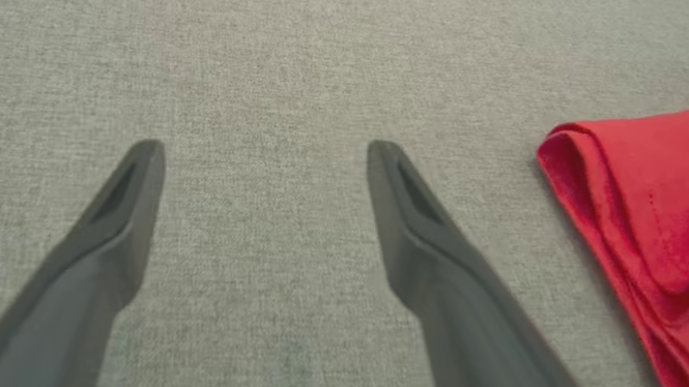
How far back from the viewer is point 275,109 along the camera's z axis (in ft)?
0.638

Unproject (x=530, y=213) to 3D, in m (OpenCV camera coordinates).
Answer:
(0.070, 0.006, 0.209)

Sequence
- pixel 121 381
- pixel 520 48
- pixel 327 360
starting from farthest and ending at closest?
pixel 520 48
pixel 327 360
pixel 121 381

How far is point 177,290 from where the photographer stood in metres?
0.147

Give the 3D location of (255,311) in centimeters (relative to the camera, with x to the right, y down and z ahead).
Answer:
(-2.6, 3.5, 15.3)

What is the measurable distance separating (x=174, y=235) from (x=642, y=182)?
0.171 meters

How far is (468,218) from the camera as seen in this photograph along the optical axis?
19.7cm

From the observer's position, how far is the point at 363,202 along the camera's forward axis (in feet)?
0.607

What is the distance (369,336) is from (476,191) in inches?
2.92

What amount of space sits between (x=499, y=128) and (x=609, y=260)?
0.211 feet

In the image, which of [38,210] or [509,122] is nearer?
[38,210]

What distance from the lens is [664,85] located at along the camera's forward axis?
0.292 m

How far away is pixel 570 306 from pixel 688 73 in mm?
194

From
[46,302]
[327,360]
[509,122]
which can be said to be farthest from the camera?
[509,122]

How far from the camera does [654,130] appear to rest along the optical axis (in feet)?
0.721

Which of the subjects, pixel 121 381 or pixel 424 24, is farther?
pixel 424 24

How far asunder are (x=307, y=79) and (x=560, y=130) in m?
0.101

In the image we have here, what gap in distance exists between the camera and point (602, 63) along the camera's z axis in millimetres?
285

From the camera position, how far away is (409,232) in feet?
0.280

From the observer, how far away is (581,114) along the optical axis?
252 millimetres

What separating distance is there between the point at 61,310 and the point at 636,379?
18.8cm

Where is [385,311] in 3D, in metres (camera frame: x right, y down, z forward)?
(0.013, 0.036, 0.169)
